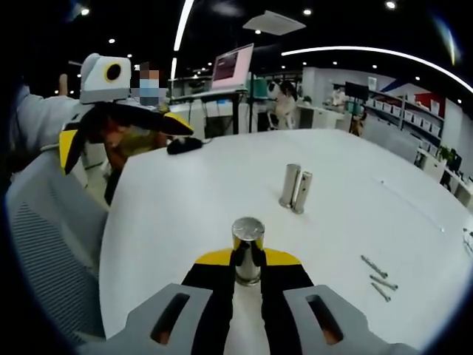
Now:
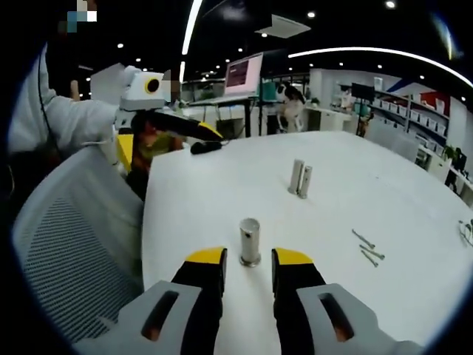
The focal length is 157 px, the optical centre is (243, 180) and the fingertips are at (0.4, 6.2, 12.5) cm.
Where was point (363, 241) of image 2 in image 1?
[374, 270]
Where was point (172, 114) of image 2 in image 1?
[136, 105]
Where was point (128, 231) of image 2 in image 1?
[86, 245]
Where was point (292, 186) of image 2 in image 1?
[284, 198]
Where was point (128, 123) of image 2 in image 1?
[79, 117]
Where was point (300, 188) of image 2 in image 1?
[295, 200]
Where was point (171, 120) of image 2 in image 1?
[134, 113]
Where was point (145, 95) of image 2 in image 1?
[104, 84]
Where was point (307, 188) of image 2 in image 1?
[304, 201]
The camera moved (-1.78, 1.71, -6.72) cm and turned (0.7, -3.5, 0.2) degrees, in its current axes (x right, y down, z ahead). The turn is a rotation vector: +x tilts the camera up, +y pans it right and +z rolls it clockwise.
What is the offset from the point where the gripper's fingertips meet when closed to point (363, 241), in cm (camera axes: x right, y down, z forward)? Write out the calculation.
Match in image 1: (374, 270)
Lens distortion: too large to triangulate
Depth by eye ≈ 17.6 cm
Right of the camera ≈ 18.6 cm
Down from the camera ≈ 9.5 cm
From the fingertips = (right, down, depth) − fingertips = (18.6, 9.5, 17.6) − (0.4, 6.2, 12.5) = (18.2, 3.3, 5.1) cm
Between the fingers? no
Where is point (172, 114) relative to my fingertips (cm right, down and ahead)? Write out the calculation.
Match in image 1: (136, 105)
Lens distortion: too large to triangulate
Depth by eye ≈ 22.7 cm
Right of the camera ≈ -11.9 cm
Down from the camera ≈ -11.1 cm
From the fingertips = (right, down, depth) − fingertips = (-11.9, -11.1, 22.7) − (0.4, 6.2, 12.5) = (-12.3, -17.3, 10.2) cm
Between the fingers? no
